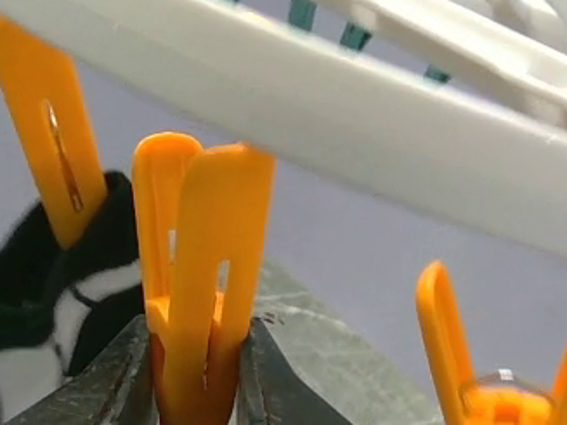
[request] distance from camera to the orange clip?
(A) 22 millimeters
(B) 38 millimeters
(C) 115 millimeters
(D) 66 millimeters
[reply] C
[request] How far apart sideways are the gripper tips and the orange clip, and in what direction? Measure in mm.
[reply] 3 millimeters right
